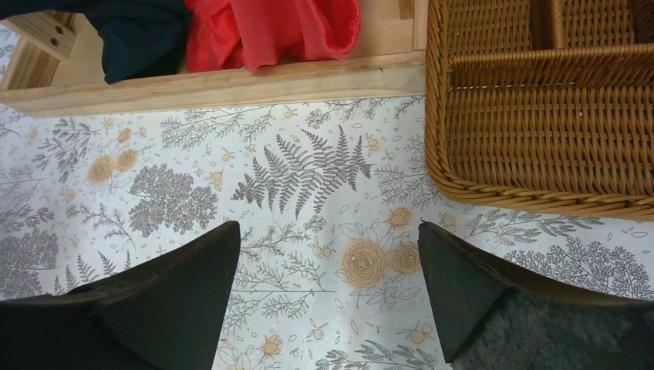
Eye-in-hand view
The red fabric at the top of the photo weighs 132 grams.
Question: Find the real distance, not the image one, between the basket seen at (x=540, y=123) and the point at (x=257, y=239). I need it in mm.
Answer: 295

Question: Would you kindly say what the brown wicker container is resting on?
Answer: The brown wicker container is resting on a white surface with a printed plant pattern.

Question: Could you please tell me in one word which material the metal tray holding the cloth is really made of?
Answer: Wood

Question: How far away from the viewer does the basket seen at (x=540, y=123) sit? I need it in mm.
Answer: 304

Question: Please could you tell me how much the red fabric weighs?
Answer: The red fabric weighs 132 grams.

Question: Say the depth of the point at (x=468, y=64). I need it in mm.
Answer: 286

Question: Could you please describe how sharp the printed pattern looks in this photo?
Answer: The printed pattern looks fairly sharp, with the fine leaf details easy to make out.

